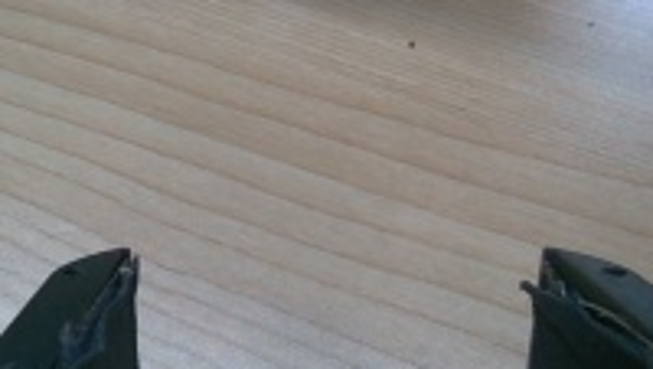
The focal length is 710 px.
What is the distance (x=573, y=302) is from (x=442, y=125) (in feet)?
0.277

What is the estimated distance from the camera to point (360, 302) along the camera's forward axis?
138 millimetres

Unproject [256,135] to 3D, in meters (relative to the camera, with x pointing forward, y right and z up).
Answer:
(0.165, -0.017, 0.011)

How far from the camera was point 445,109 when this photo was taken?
171 millimetres

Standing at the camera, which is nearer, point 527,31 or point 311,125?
point 311,125

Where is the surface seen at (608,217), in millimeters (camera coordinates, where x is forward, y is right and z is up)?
(151, 58, -7)

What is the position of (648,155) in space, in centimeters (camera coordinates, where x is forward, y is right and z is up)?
(16.2, 7.0, 0.6)

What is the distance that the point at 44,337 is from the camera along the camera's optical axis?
0.070m

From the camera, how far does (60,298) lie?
80 mm

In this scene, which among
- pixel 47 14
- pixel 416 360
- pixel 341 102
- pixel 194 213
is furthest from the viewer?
pixel 47 14

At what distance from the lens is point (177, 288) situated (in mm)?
140

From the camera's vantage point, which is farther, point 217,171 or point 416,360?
point 217,171

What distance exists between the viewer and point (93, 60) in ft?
0.596

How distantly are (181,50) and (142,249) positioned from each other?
0.199ft

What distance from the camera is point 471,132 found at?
0.166m

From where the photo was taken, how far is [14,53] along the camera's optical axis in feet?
0.601

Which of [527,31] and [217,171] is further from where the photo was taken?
[527,31]

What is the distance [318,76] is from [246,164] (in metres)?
0.032

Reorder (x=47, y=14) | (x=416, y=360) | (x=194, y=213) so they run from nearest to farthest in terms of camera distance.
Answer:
(x=416, y=360) → (x=194, y=213) → (x=47, y=14)

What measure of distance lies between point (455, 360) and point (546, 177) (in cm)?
4.9

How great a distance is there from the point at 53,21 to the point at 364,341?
12.4 cm

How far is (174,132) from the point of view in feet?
0.546

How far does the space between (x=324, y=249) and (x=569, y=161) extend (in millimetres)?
58
